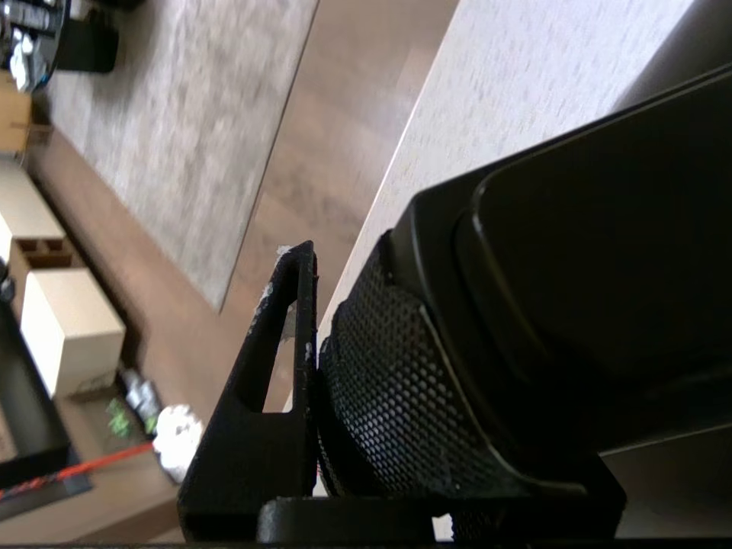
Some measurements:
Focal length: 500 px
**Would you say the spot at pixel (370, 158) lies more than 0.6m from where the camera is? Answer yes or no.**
yes

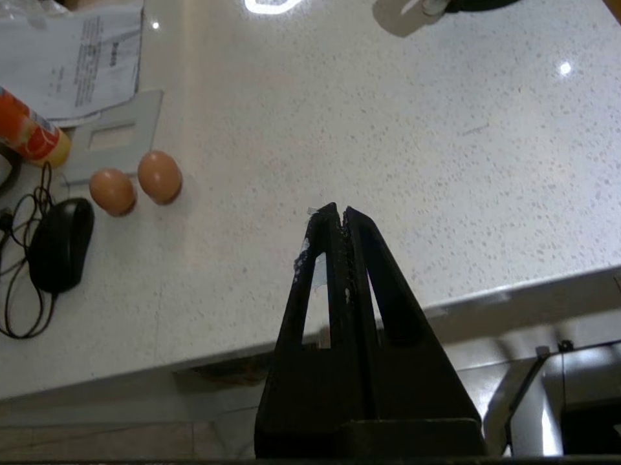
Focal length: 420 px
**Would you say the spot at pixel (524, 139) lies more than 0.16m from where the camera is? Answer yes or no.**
yes

